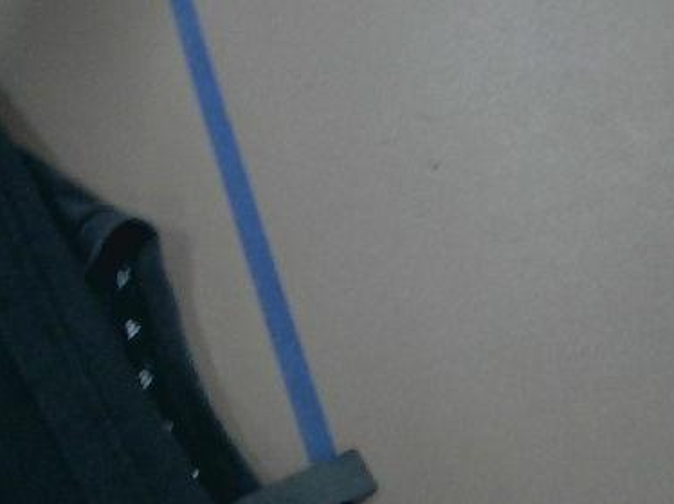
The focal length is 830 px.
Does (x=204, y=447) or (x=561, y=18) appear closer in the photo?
(x=204, y=447)

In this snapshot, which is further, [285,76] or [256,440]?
[285,76]

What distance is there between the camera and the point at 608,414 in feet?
0.889

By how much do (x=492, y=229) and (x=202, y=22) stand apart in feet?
0.507

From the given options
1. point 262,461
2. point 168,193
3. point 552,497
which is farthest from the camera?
point 168,193

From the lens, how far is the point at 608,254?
11.55 inches

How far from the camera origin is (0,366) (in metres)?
0.302

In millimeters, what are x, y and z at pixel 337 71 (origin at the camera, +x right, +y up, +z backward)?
(0, 72, -341)

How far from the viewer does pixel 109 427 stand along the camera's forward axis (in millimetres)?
285

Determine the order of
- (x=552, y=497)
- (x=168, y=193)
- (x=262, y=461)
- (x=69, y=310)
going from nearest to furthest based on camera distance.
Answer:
(x=552, y=497)
(x=262, y=461)
(x=69, y=310)
(x=168, y=193)

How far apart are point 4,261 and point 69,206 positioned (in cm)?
3.2

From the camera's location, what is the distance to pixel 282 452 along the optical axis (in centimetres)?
28.3

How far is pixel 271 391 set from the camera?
29.2 cm

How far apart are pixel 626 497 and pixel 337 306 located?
11.7 cm

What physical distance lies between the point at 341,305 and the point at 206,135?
93 millimetres

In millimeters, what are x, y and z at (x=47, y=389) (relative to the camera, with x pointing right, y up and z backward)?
(-102, -49, -292)

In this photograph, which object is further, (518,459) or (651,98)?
(651,98)

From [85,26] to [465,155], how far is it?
17.7 cm

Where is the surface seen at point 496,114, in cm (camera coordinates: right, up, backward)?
(6.1, 5.2, -32.2)

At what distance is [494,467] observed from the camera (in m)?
0.270

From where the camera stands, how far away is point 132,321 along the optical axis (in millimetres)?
308

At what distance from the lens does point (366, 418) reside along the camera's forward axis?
28.3cm

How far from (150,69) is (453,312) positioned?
0.544ft
